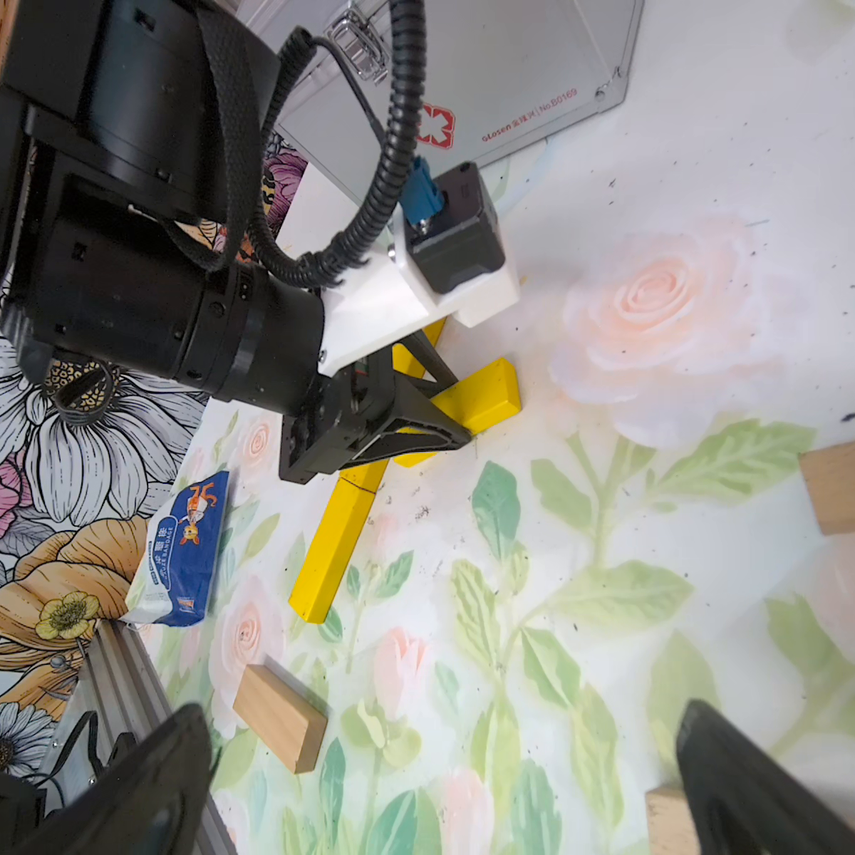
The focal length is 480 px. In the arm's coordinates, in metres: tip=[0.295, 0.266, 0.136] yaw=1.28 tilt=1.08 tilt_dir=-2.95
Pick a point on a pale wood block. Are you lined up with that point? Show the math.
Pale wood block: pixel (276, 710)
Going straight down, the gripper lands at: (667, 705)
Gap right in the picture ≈ -0.242 m
Gap up in the picture ≈ -0.009 m
Picture right, in the arm's axes = (cos(yaw), sin(yaw)) = (cos(1.28), sin(1.28)) = (0.287, 0.958)
Picture up, in the arm's axes = (-sin(yaw), cos(yaw)) = (-0.958, 0.287)
Move = gap right * picture right + gap up * picture up = -0.242 * (0.287, 0.958) + (-0.009) * (-0.958, 0.287) = (-0.061, -0.234) m
New position = tip + move = (0.295, 0.266) + (-0.061, -0.234) = (0.234, 0.032) m
Distance to move = sqrt((-0.061)^2 + (-0.234)^2) = 0.242 m
Lined up (within 0.02 m)? 0.242 >= 0.02, so no
